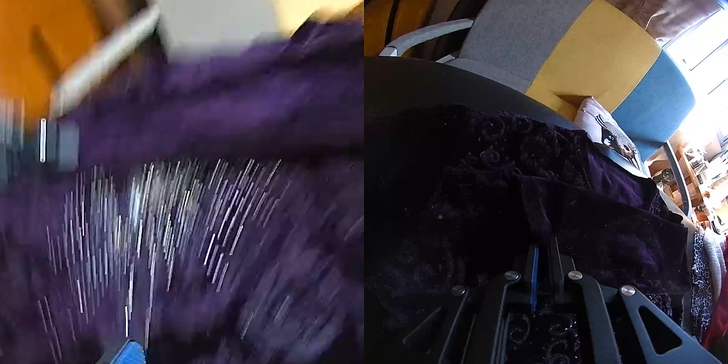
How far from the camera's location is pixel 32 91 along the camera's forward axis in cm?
129.7

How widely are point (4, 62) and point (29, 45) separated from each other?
0.12 meters

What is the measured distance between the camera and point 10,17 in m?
1.20

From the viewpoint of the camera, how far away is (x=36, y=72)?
1306mm

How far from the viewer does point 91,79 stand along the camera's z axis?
37.22 inches

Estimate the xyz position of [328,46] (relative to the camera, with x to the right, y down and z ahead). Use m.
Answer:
(0.115, -0.116, 0.288)

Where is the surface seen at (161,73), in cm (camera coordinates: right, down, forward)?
(-2.6, -11.9, 41.4)

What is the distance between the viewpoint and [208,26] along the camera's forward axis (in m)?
1.03

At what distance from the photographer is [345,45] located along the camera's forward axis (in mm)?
278

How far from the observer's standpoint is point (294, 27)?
0.89m

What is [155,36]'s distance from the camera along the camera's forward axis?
1156 mm

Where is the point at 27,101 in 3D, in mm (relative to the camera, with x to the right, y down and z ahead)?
(-567, -294, 1280)

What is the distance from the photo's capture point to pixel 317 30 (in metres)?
0.31
